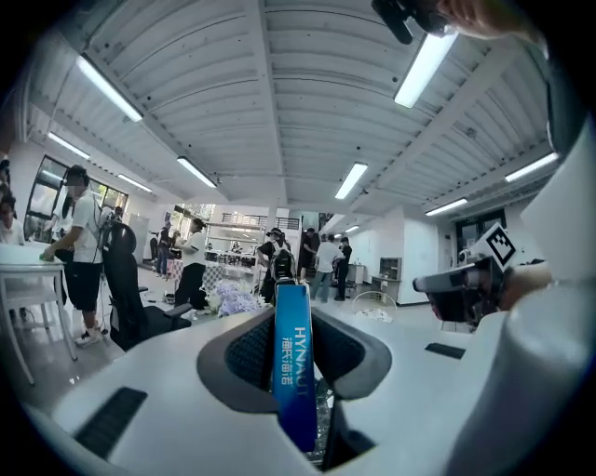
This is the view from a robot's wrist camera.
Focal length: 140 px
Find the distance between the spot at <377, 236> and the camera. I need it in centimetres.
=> 453.1 cm
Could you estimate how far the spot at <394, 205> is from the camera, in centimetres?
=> 366.1 cm
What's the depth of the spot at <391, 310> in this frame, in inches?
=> 110.5 in
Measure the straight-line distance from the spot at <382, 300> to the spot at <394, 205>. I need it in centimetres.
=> 281.1 cm
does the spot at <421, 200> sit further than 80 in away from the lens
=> yes
